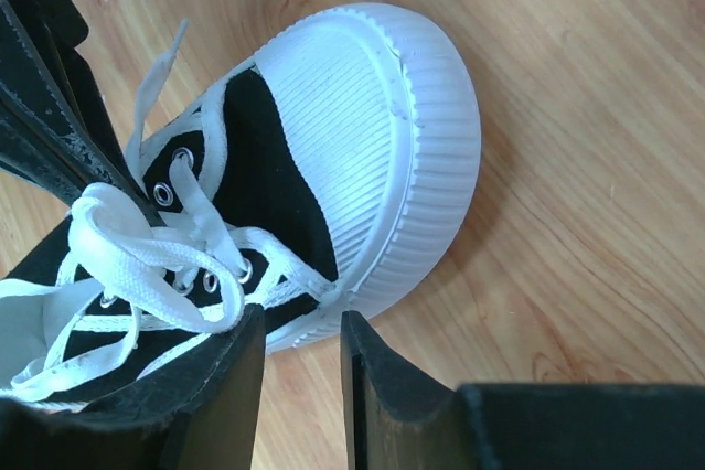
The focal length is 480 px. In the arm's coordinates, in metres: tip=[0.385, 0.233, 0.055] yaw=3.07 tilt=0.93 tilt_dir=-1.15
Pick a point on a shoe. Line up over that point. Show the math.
Shoe: at (306, 177)
Going straight down, the gripper lands at: (305, 315)
Gap right in the picture ≈ 0.004 m
Gap up in the picture ≈ 0.043 m
Picture right, in the arm's axes = (cos(yaw), sin(yaw)) = (cos(3.07), sin(3.07)) = (-0.997, 0.072)
Picture up, in the arm's axes = (-sin(yaw), cos(yaw)) = (-0.072, -0.997)
Move = gap right * picture right + gap up * picture up = 0.004 * (-0.997, 0.072) + 0.043 * (-0.072, -0.997) = (-0.007, -0.043) m
Target = tip + move = (0.385, 0.233) + (-0.007, -0.043) = (0.378, 0.190) m
Distance to move = sqrt((-0.007)^2 + (-0.043)^2) = 0.044 m
Lined up to begin with (within 0.02 m)? 0.044 >= 0.02, so no
